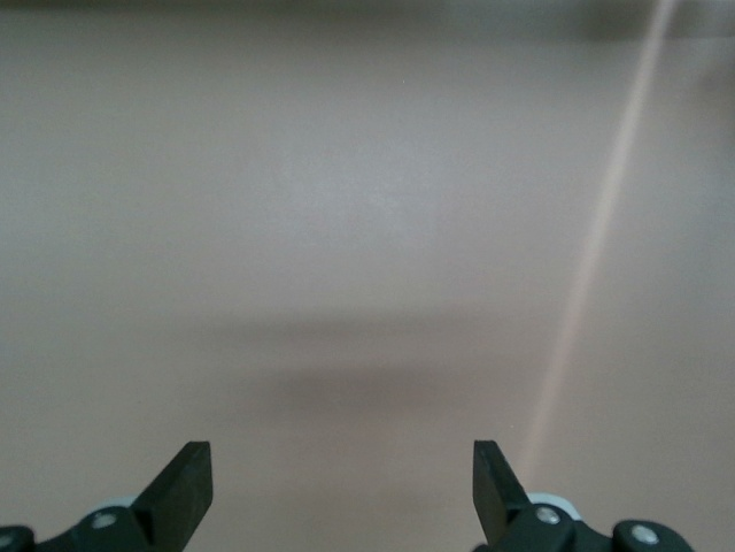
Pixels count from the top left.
Tell me if point column 327, row 28 is beyond 40 centimetres from the camera.
Answer: yes
From the camera, how far is point column 348, row 74 in centimeters?
Answer: It's 52.9 centimetres away.
Point column 286, row 442 is how far from the camera in centimeters?
Answer: About 55.9 centimetres.
Based on this photo, what's the distance between point column 662, row 518 and point column 348, row 74 in centimeters?
Answer: About 70.0 centimetres, straight-line.
Camera distance of point column 662, row 518 in centimeters?
Answer: I'd estimate 58.7 centimetres.
